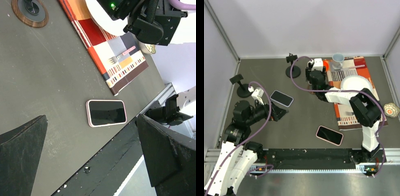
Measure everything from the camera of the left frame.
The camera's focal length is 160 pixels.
The pink-cased phone seen at (106, 112) — depth?
[1] 47.5 cm
[2] 23.8 cm
Answer: 1
please estimate depth for the spot at (126, 123)
[1] 16.3 cm
[2] 29.6 cm
[3] 53.7 cm
[4] 9.0 cm
Answer: 3
Check which of the spot at (131, 148) and the spot at (0, 11) is farther from the camera.
[1] the spot at (131, 148)
[2] the spot at (0, 11)
Answer: 1
how much further back is the spot at (172, 123) compared to the spot at (73, 143)
[1] 27.9 cm
[2] 14.9 cm
[3] 8.0 cm
Answer: 2
